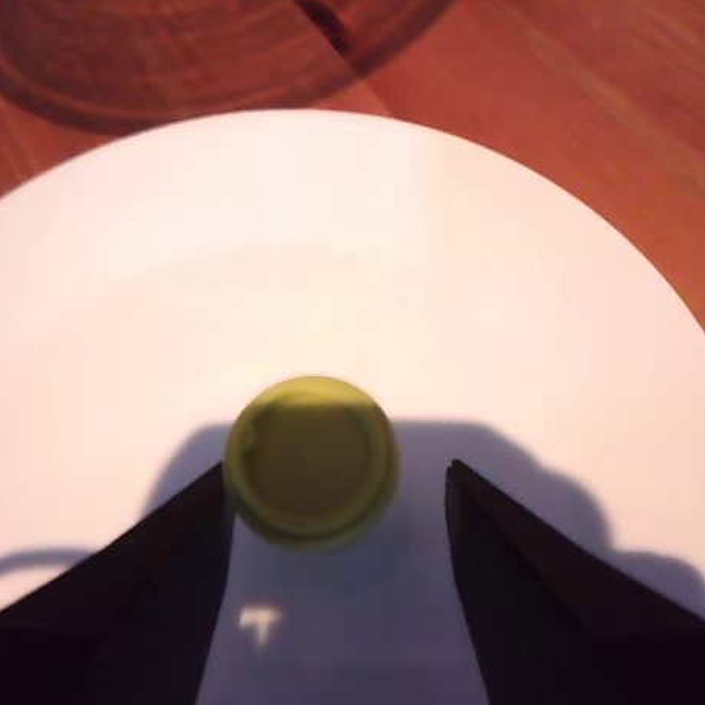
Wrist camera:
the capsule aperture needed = 3 centimeters
